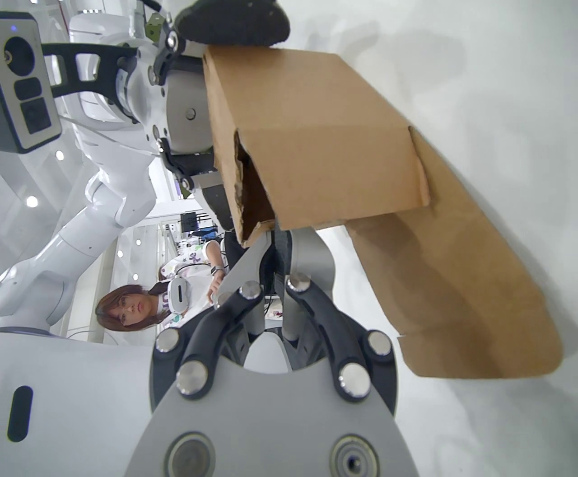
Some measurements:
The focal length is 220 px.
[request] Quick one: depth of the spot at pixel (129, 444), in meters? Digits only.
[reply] 0.292
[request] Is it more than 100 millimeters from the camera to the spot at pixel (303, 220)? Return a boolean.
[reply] False
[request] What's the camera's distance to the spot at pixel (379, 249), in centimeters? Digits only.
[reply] 13.3
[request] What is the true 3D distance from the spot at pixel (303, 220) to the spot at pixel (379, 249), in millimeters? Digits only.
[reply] 79
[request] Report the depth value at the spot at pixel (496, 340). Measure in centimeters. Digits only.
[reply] 7.8
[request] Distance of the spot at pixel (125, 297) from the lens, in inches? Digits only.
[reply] 36.2
